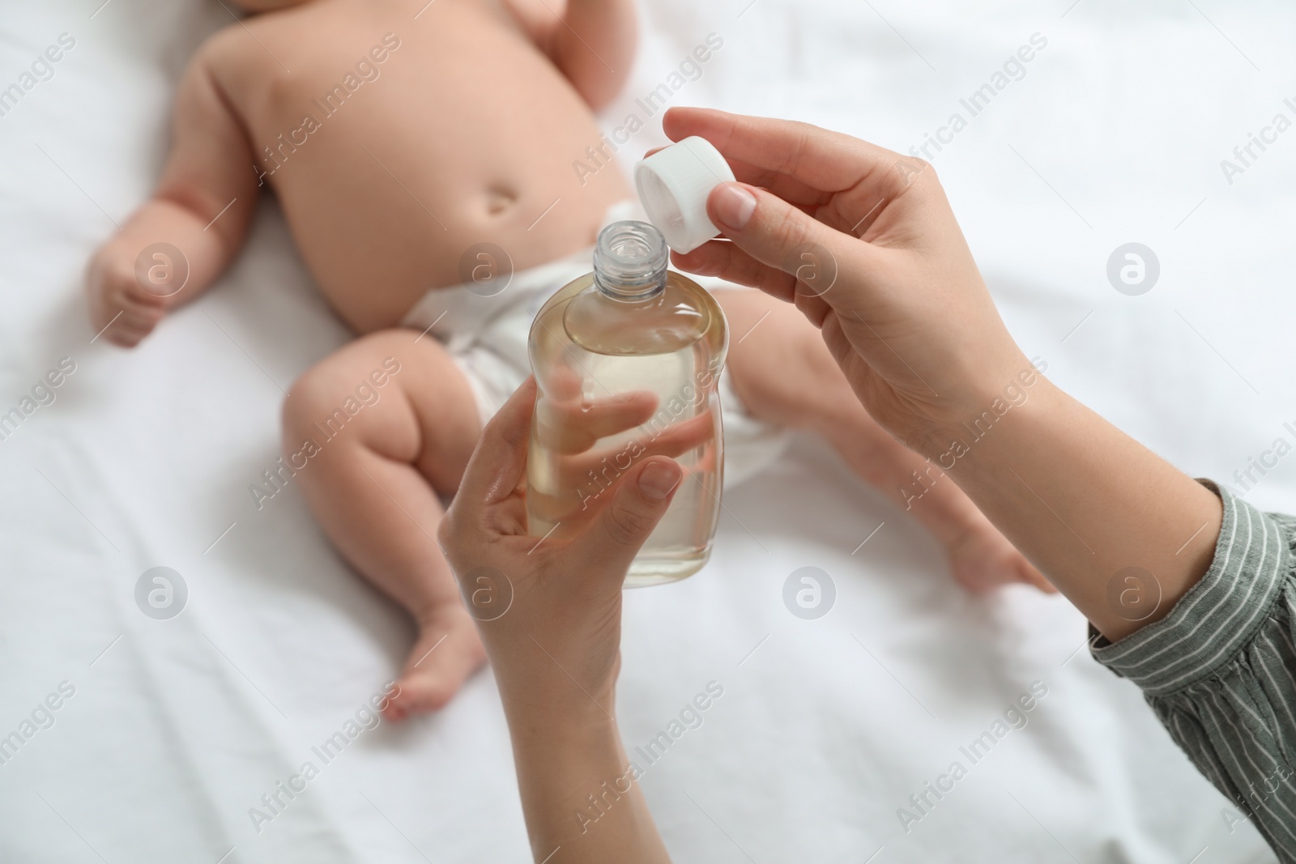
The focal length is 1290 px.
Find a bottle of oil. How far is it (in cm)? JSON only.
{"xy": [628, 397], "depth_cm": 48.6}
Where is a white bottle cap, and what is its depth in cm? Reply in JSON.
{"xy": [682, 190], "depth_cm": 42.9}
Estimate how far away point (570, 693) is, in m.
0.50
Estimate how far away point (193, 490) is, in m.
0.66
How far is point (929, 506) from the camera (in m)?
0.66
